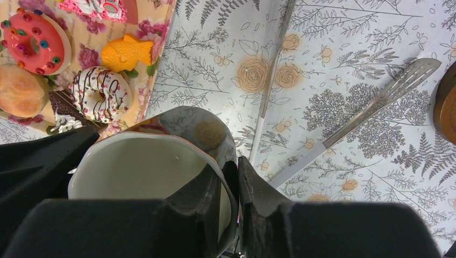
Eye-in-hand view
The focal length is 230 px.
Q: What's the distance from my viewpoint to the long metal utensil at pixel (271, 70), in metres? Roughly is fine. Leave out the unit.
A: 0.28
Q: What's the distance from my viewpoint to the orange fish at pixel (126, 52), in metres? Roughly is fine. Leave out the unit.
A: 0.27
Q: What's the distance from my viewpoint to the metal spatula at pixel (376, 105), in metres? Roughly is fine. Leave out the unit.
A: 0.29
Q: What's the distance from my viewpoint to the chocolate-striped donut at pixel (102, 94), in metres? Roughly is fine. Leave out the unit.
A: 0.29
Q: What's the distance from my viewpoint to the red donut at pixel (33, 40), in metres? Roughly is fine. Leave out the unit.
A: 0.25
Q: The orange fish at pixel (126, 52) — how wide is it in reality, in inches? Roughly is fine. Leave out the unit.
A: 2
